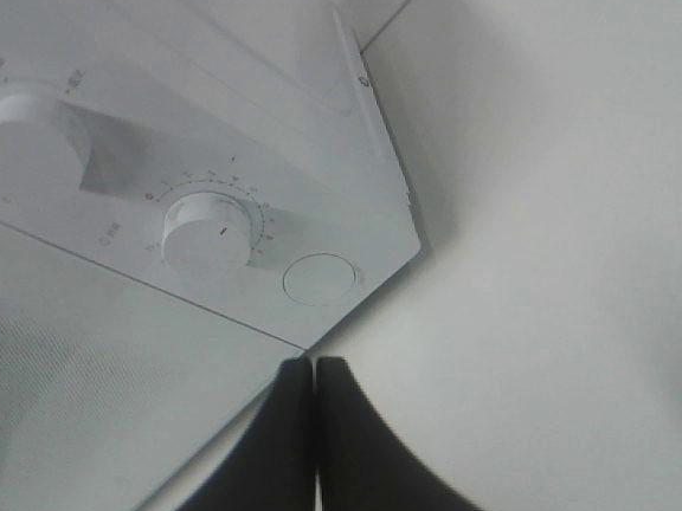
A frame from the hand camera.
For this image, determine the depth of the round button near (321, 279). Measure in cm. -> The round button near (321, 279) lies at roughly 28.8 cm from the camera.
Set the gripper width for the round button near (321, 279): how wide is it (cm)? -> The round button near (321, 279) is approximately 3.7 cm in width.
